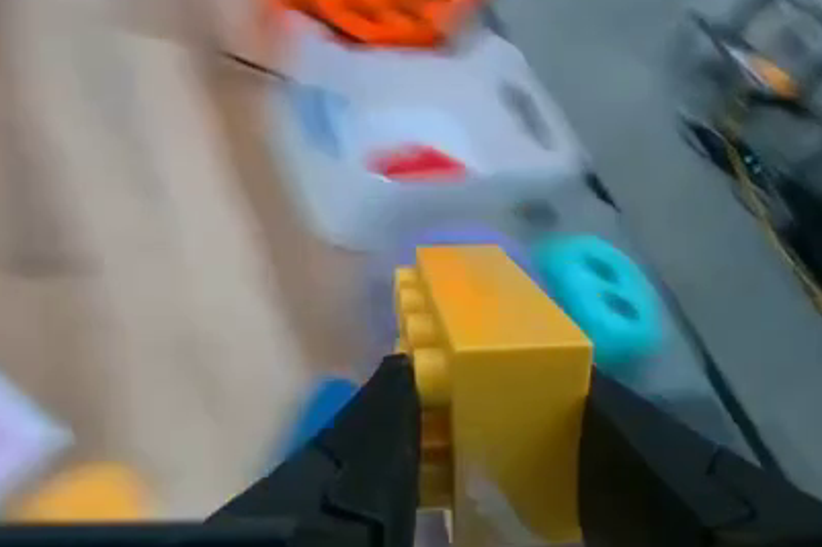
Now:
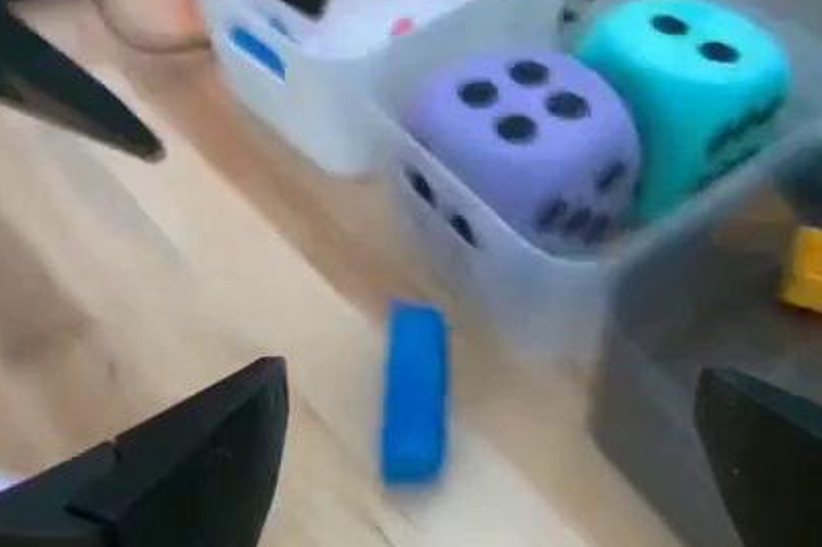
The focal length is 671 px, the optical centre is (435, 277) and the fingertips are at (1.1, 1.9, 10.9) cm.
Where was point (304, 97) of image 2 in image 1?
[335, 186]
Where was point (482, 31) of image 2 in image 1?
[478, 206]
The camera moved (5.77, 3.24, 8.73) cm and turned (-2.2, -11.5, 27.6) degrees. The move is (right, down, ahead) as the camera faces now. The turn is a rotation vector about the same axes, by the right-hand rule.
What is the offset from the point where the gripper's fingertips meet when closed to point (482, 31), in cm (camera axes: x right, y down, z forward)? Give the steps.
In image 1: (478, 206)
Lens distortion: small
Without the rotation = (478, 206) rotated by (2.2, 11.5, -27.6) degrees = (566, 134)
Disparity in y = 134 - 31 = 103 px
Pixels from centre = 134 - 277 = -143 px
Depth = (focal length · move down - pixels from centre · move ahead) / disparity = (671 · 3.24 - (-143) · 8.73) / 103 = (2174.04 - (-1248.39)) / 103 = 3422.43 / 103 = 33.2 cm
Right of the camera = (x - centre x) · depth / focal length = (482 - 435) · 33.2 / 671 = 2.3 cm
Down from the camera = (y - centre y) · depth / focal length = (31 - 277) · 33.2 / 671 = -12.2 cm
Offset = (right, down, depth) - fingertips = (2.3, -12.2, 33.2) - (1.1, 1.9, 10.9) = (1.2, -14.1, 22.3) cm
Between the fingers? no
